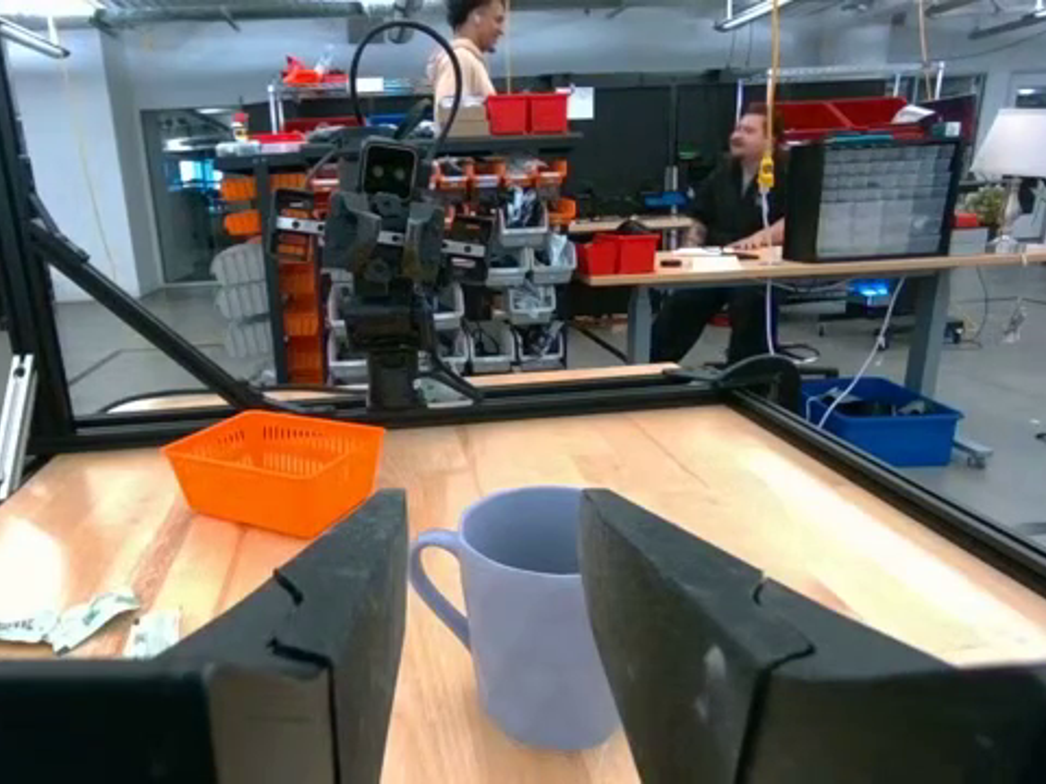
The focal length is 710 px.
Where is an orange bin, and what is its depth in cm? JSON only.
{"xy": [266, 445], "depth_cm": 63.4}
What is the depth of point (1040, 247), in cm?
239.1
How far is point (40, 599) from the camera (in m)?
0.46
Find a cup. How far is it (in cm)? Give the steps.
Position in the image: (521, 630)
Edges: (489, 498), (529, 743)
Apparent size = sqrt((529 - 489)^2 + (743 - 498)^2) = 248 px
Physical size ≈ 11.3 cm
Depth = focal length * physical size / apparent size = 710 * 11.3 / 248 = 32.4 cm
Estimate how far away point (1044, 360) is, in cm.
365.9
